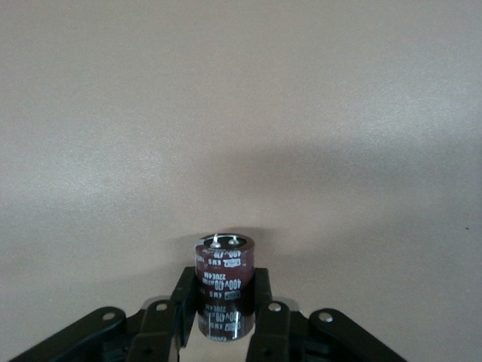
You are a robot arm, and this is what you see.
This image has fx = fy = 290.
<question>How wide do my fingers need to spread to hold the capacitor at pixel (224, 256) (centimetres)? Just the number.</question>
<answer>2.6</answer>
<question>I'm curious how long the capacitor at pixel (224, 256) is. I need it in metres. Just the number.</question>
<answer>0.051</answer>
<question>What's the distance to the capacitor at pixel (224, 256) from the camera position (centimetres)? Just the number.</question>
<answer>13.2</answer>
